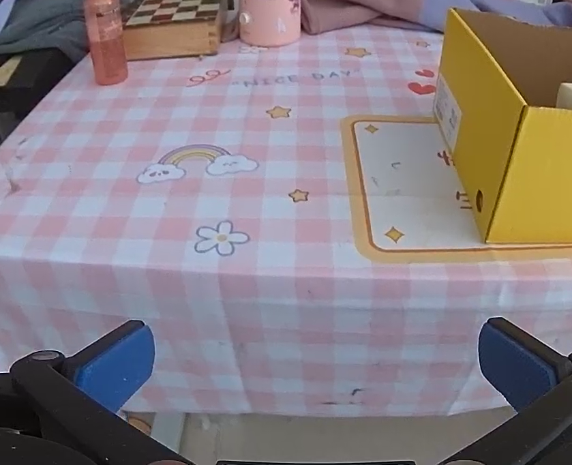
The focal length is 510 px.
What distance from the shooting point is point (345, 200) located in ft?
1.325

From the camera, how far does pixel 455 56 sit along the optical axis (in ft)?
1.410

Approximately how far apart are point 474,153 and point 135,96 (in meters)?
0.374

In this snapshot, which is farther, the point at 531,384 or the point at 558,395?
the point at 531,384

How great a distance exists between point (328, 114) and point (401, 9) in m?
0.314

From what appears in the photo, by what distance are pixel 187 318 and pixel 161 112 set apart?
0.804 ft

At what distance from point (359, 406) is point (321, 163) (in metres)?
0.226

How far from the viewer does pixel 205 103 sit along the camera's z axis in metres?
0.532

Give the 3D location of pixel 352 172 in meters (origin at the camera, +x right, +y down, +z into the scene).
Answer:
(0.057, -0.051, 0.433)

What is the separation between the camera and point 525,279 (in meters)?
0.335

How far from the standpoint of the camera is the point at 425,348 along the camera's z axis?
381mm

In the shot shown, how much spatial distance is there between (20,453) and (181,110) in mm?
491

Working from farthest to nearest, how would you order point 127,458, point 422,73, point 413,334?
point 422,73, point 413,334, point 127,458

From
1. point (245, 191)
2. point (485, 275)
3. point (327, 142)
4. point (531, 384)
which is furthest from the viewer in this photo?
point (327, 142)

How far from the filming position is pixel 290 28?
65.1 cm

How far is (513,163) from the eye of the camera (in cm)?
31.2

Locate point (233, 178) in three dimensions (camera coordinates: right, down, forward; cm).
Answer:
(-4.4, -4.5, 42.7)

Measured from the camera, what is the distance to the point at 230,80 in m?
0.576

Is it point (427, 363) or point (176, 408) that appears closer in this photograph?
point (427, 363)

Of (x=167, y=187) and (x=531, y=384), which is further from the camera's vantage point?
(x=167, y=187)

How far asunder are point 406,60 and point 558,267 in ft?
1.263

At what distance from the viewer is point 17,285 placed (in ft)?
1.217

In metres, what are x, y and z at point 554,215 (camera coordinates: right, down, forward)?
(0.198, -0.011, 0.339)
